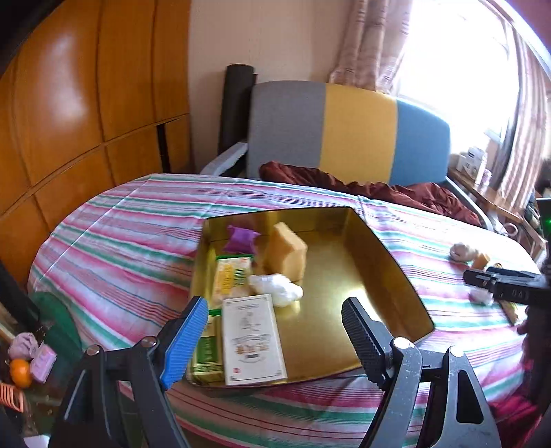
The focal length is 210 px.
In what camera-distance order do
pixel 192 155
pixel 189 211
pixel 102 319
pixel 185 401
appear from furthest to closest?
pixel 192 155 > pixel 189 211 > pixel 102 319 > pixel 185 401

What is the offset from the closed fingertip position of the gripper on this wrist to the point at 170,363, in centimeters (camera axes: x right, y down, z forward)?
(-3.9, 1.2, -6.7)

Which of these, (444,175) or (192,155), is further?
(192,155)

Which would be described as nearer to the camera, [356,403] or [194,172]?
[356,403]

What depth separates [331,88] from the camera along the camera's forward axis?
0.825 m

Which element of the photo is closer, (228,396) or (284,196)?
(228,396)

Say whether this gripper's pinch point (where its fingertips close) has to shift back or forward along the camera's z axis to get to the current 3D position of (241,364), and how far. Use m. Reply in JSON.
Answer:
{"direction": "forward", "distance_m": 0.032}

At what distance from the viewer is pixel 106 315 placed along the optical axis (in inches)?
9.21

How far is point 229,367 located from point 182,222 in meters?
0.346

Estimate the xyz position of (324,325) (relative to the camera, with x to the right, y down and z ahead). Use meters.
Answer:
(0.064, 0.109, 0.253)

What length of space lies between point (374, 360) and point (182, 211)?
0.483 meters

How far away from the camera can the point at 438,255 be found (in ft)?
1.190

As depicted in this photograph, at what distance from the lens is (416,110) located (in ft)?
2.497

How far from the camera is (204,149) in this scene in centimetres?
133.9

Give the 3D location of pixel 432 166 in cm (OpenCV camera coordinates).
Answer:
(85.6, -40.4, 85.6)

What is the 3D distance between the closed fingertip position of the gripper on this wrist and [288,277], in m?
0.171

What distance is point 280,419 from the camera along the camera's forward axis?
0.523 ft

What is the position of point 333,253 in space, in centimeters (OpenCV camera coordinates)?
(10.2, 2.2, 35.8)

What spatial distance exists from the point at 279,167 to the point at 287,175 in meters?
0.041

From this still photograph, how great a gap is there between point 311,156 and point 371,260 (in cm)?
79.3

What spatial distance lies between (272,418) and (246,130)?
1203 mm

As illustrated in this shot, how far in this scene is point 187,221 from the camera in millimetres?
428

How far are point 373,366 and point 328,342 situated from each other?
184 millimetres

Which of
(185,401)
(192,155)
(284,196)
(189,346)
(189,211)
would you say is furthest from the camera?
(192,155)

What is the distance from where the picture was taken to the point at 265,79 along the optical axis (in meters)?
1.004

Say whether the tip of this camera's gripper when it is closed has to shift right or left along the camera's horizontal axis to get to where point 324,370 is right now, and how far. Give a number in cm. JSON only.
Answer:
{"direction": "right", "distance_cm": 5.8}

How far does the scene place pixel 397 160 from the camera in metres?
0.890
